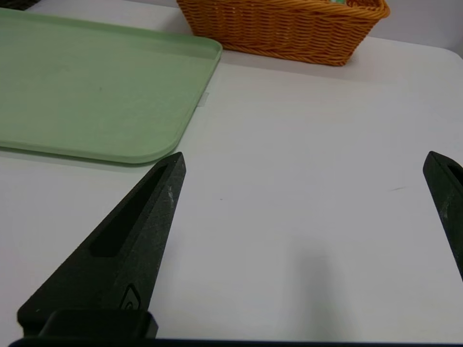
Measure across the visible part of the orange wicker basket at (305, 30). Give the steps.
Physical span ≈ 23.8 cm
Edges: (193, 32), (368, 32)
Span in pixels = 368 − 193 = 175 px
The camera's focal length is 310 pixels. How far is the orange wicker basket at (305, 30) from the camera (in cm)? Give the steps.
Depth = focal length × physical span / span in pixels = 310 × 23.8 / 175 = 42.2 cm
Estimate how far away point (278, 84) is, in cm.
39.1
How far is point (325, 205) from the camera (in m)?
0.250
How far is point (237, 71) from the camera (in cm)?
40.5
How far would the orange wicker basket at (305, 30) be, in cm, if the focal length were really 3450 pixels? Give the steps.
Depth = focal length × physical span / span in pixels = 3450 × 23.8 / 175 = 469.2 cm
